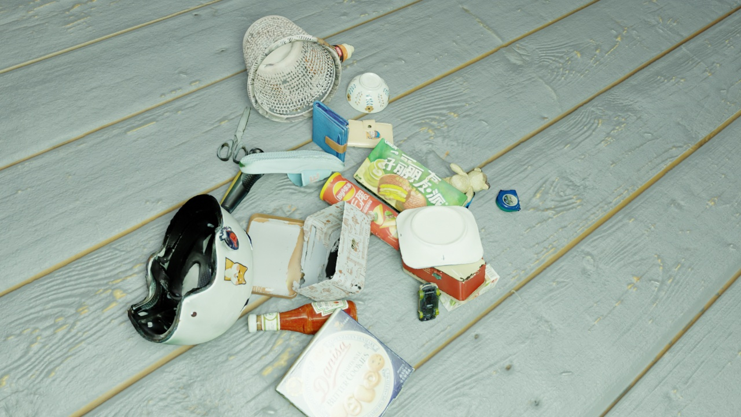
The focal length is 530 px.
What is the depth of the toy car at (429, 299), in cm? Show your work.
Edges: (428, 282), (427, 320)
Real span across the line of sight ≈ 7.5 cm
Span in the image = √((428 - 427)² + (320 - 282)²) = 38 px
Depth = focal length × real span / span in the image = 530 × 7.5 / 38 = 104.6 cm
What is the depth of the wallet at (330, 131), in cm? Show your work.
Edges: (316, 101), (343, 161)
Real span across the line of sight ≈ 15.2 cm
Span in the image = √((343 - 316)² + (161 - 101)²) = 66 px
Depth = focal length × real span / span in the image = 530 × 15.2 / 66 = 122.1 cm
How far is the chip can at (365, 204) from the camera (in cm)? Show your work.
Edges: (324, 183), (397, 233)
Real span across the line of sight ≈ 19.3 cm
Span in the image = √((397 - 324)² + (233 - 183)²) = 88 px
Depth = focal length × real span / span in the image = 530 × 19.3 / 88 = 116.2 cm
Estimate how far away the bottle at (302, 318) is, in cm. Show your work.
Edges: (248, 330), (356, 309)
Real span across the line of sight ≈ 21.0 cm
Span in the image = √((356 - 248)² + (330 - 309)²) = 110 px
Depth = focal length × real span / span in the image = 530 × 21.0 / 110 = 101.2 cm
